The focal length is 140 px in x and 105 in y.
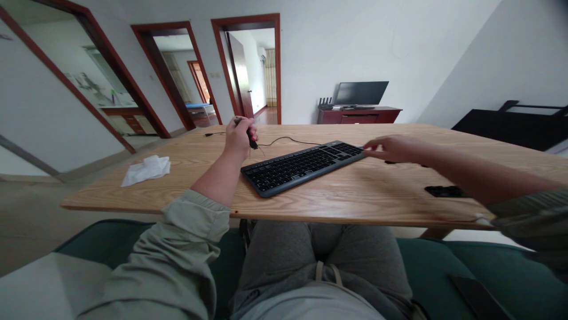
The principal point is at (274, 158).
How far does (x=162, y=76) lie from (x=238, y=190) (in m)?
3.174

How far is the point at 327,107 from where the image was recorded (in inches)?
89.00

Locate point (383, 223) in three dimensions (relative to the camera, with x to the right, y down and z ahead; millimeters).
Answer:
(199, 158, 251)

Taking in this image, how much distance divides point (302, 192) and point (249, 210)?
0.126m

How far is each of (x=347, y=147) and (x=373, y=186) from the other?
8.68 inches

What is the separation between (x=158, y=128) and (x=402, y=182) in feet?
11.414

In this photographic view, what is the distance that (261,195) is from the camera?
0.305 m

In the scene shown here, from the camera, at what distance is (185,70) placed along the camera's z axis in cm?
466.9

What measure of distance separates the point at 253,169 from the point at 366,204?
274 mm

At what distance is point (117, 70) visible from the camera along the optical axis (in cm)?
173.4

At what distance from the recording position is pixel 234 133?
0.886 ft

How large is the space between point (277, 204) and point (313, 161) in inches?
8.00

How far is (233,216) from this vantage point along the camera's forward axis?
10.59 inches

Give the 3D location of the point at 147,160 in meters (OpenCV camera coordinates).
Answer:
(-0.433, 0.009, 0.464)

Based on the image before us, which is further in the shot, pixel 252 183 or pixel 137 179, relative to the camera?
pixel 137 179

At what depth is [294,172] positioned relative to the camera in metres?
0.371

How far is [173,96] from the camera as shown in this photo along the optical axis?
245.3 cm

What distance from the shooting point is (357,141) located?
59.2cm

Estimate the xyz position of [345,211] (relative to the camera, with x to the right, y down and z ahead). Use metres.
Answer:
(0.138, 0.136, 0.267)
